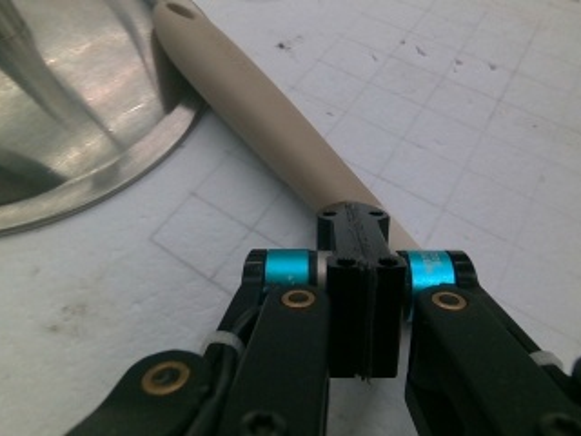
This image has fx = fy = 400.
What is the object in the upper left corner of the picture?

It is a shiny, round metal object with a raised rim, like a pan lid or a plate.

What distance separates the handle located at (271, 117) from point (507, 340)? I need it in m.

0.087 m

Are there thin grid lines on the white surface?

Yes, thin grid lines are visible on the white surface.

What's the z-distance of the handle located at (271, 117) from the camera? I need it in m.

0.118 m

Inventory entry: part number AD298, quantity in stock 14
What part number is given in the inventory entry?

The part number is AD298.

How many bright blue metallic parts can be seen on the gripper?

Two

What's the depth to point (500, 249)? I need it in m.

0.118 m

